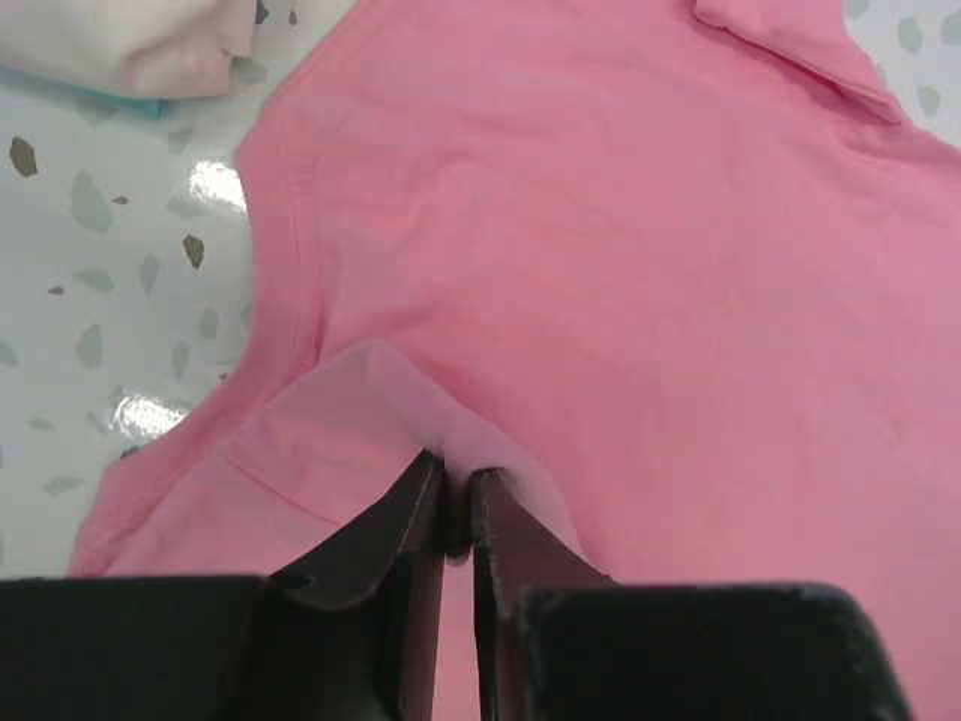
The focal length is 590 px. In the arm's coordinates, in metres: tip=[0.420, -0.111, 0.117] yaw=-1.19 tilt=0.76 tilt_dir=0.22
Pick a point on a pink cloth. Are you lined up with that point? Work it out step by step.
Pink cloth: pixel (655, 232)
Spot straight below the gripper: (432, 401)
Error right in the image ≈ 0.097 m
Error up in the image ≈ 0.072 m
Image right, in the arm's axes = (cos(yaw), sin(yaw)) = (cos(-1.19), sin(-1.19)) = (0.372, -0.928)
Image up, in the arm's axes = (-sin(yaw), cos(yaw)) = (0.928, 0.372)
Move = error right * image right + error up * image up = 0.097 * (0.372, -0.928) + 0.072 * (0.928, 0.372) = (0.103, -0.063) m
Goal = tip + move = (0.420, -0.111) + (0.103, -0.063) = (0.523, -0.174) m
Distance to move = sqrt(0.103^2 + (-0.063)^2) = 0.121 m
Lined up (within 0.02 m)? 0.121 >= 0.02, so no
